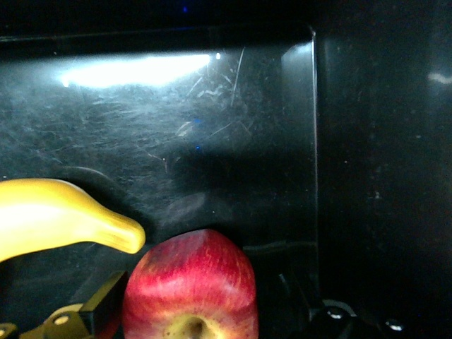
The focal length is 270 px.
What depth does the camera see the apple located at <191, 289> at?
=> about 119 millimetres
What's the lateral misalignment of the apple located at <191, 289> relative to the jaws?
=> left by 6 millimetres
